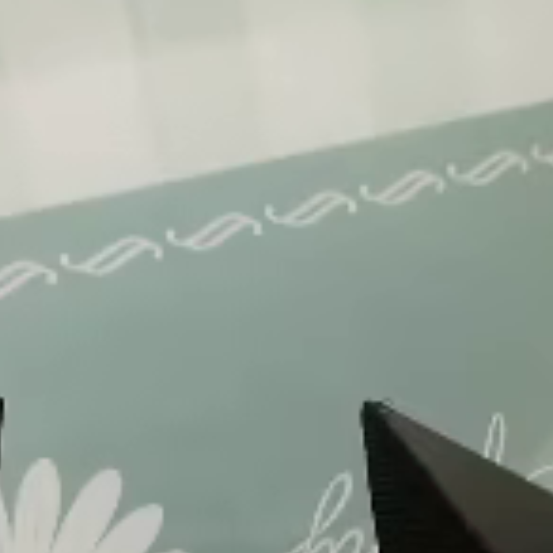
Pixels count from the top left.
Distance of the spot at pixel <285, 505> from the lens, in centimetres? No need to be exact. 31
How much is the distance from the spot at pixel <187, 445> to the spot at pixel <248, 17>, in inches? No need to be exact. 5
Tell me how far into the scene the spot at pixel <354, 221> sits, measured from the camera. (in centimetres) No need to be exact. 31
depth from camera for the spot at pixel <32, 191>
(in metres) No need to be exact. 0.27
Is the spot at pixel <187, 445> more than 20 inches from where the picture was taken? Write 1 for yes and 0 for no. 0
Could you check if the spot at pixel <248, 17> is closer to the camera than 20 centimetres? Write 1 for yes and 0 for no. 0
